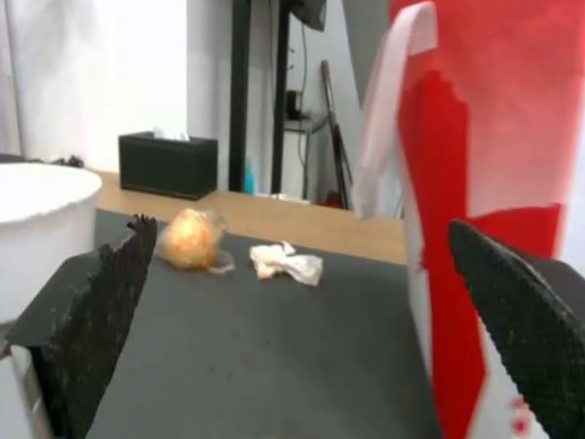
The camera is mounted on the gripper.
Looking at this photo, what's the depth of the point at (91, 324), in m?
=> About 0.081 m
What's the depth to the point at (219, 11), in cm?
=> About 100.7 cm
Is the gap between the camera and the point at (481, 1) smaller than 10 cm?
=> No
